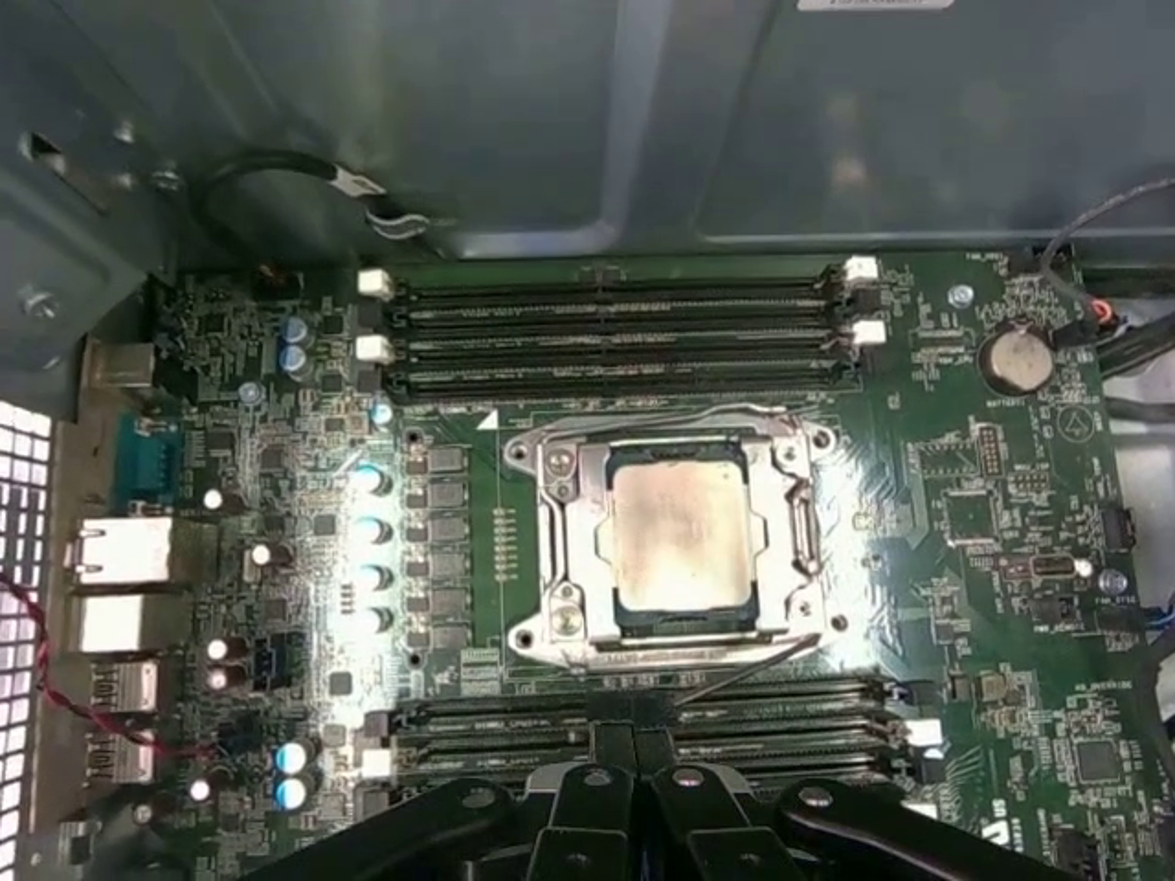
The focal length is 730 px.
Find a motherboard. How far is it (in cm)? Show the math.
Location: (503, 494)
Edges: (209, 567), (1129, 566)
Size in pixels = sqrt((1129 - 209)^2 + (567 - 566)^2) = 920 px
True size: about 28.4 cm
Distance from the camera = focal length * true size / size in pixels = 730 * 28.4 / 920 = 22.5 cm
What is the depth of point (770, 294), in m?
0.234
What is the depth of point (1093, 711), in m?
0.219
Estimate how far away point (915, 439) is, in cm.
23.2
